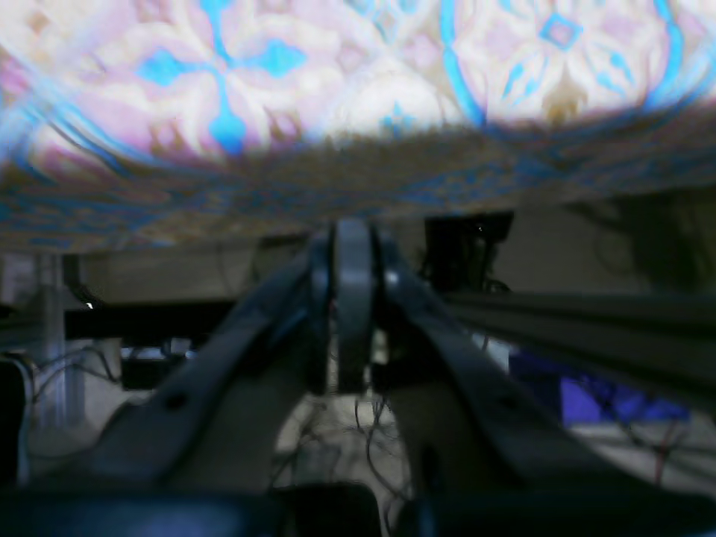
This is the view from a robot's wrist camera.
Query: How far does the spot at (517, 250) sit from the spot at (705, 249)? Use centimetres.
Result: 51.4 cm
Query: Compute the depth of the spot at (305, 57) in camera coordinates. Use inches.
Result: 5.7 in
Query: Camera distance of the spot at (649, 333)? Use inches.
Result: 10.4 in
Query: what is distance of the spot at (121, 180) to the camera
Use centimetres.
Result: 16.2 cm
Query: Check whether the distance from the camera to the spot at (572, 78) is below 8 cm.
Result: Nope
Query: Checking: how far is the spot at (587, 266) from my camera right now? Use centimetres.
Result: 110.2 cm
